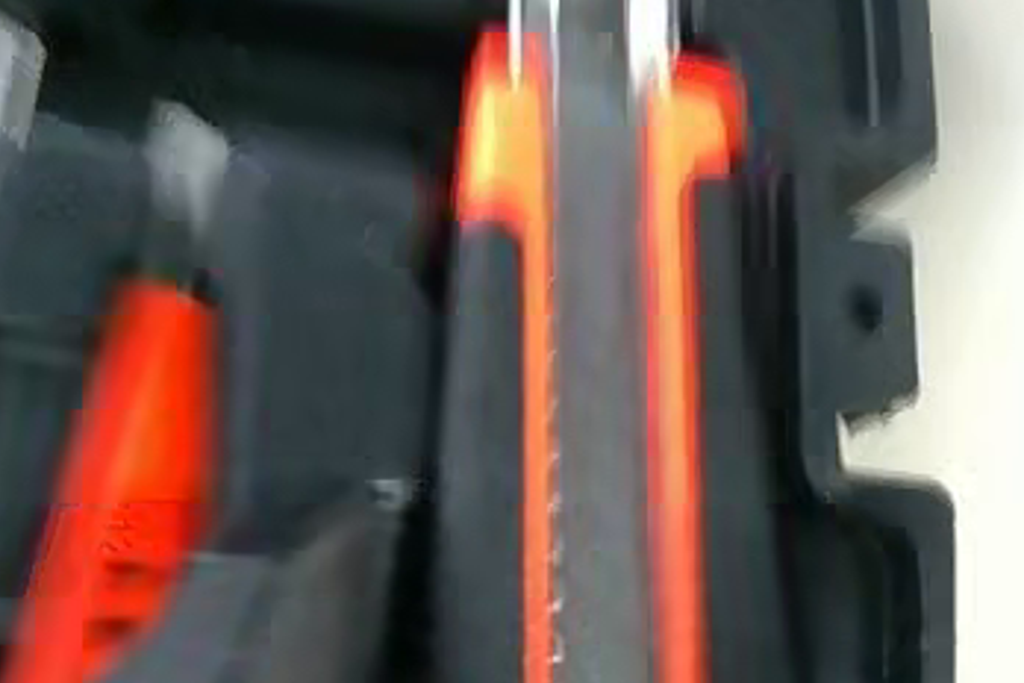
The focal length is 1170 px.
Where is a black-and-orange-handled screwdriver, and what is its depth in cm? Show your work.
Pixel: (128, 516)
Endpoints: (60, 478), (204, 519)
Size in the image = √((204 - 60)² + (519 - 478)²) = 150 px
Real size ≈ 1.3 cm
Depth = focal length · real size / size in the image = 1170 · 1.3 / 150 = 10.1 cm
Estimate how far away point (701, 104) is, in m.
0.121
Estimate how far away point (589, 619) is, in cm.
10.6
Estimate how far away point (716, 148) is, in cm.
12.0
